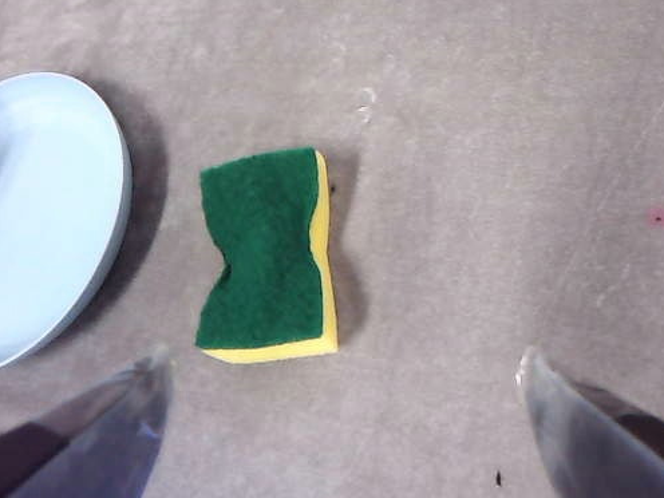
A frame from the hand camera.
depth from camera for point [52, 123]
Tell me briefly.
41.5 cm.
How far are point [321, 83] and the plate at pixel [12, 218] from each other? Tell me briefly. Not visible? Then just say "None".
Roughly 22.4 cm in a straight line.
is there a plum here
No.
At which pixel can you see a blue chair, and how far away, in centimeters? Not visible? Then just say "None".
None
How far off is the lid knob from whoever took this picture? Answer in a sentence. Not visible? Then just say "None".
None
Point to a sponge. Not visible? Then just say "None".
[267, 256]
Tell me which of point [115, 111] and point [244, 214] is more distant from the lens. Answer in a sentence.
I'd go with point [115, 111].
